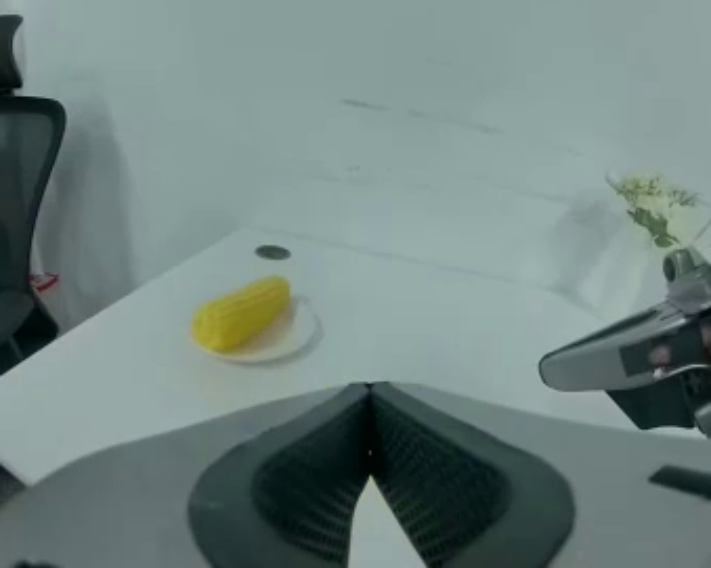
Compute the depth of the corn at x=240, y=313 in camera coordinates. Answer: The depth is 33.2cm.
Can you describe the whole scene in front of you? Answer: A white table stands by a pale wall, with yellow corn resting on a small white plate. A dark mesh-backed chair is at the left, and some pale flowers with green leaves are at the right. Your dark gripper fingers are at the bottom, and another grey and black mechanical device reaches in from the right.
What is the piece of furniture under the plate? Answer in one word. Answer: Table
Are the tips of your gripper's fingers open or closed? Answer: Closed, tips together
